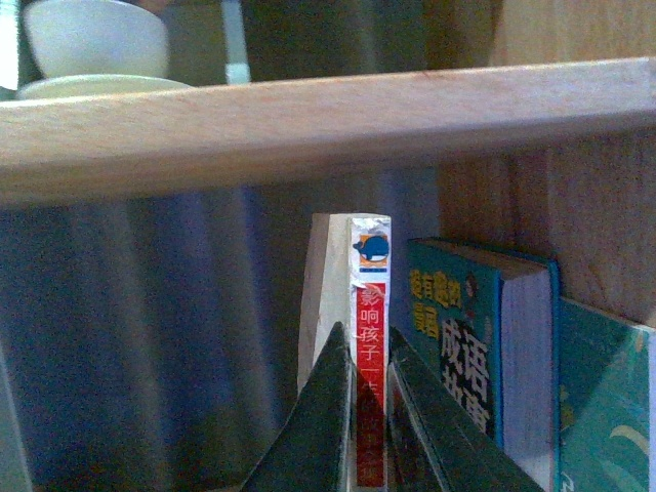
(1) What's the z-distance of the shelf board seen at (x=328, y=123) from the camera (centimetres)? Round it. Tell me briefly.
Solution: Roughly 11 cm from the viewpoint.
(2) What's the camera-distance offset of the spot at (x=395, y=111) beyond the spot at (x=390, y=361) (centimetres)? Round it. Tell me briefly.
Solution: It's 3 cm deeper.
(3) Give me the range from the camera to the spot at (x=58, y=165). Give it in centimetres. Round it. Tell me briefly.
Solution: Approximately 11 cm.
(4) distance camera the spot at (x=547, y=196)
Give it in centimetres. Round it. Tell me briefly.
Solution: Its depth is about 25 cm.
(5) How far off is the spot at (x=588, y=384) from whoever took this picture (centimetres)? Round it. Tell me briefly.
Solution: 22 cm or so.
